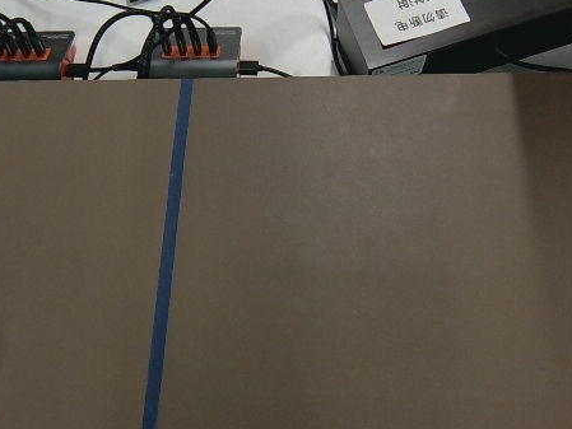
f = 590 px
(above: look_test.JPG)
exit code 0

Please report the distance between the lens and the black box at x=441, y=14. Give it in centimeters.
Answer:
51.8 centimetres.
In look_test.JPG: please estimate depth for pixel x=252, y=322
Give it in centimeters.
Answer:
40.7 centimetres.
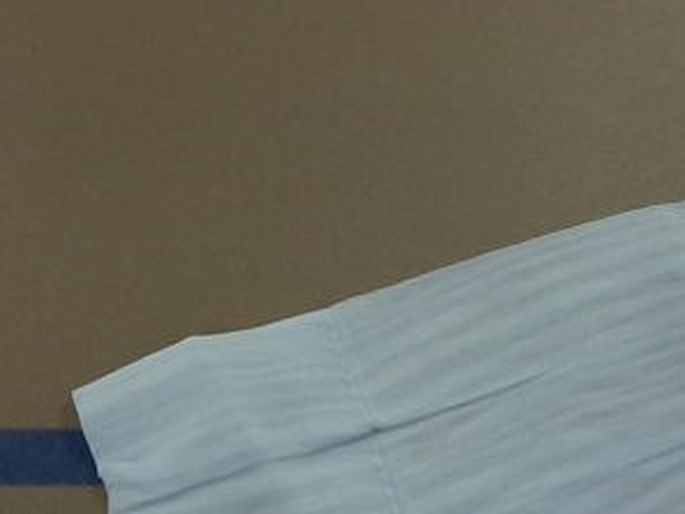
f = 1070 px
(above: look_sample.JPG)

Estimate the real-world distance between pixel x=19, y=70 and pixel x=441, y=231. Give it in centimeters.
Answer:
9.2 centimetres.
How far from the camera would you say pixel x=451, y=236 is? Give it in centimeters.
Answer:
21.7 centimetres.
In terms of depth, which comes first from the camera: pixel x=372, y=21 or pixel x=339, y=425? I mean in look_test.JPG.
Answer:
Pixel x=339, y=425.
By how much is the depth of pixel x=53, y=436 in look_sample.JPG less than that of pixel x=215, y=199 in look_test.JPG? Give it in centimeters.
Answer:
25.3 centimetres.
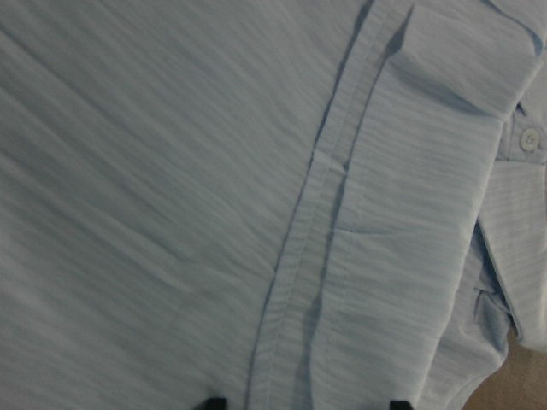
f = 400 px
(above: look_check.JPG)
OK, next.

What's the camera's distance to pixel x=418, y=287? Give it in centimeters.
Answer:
17.5 centimetres.
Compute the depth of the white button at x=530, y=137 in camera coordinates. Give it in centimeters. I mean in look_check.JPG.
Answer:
21.9 centimetres.
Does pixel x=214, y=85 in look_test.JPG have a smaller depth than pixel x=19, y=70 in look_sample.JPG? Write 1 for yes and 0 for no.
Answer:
0
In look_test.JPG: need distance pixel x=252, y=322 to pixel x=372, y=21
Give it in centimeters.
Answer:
28.7 centimetres.
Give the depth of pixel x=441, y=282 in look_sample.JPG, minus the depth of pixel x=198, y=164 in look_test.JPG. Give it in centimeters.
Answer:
-23.6 centimetres.
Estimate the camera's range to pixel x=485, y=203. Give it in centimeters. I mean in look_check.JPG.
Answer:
20.2 centimetres.
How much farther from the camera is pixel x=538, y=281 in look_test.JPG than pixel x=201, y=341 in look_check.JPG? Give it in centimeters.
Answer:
26.9 centimetres.
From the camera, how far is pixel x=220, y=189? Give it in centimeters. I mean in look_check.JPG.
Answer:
14.1 centimetres.
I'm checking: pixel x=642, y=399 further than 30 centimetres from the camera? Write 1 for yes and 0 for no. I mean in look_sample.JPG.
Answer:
0
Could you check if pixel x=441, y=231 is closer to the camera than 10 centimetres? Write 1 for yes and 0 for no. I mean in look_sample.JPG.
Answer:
0
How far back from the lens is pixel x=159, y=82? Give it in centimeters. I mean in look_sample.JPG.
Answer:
22.4 centimetres.
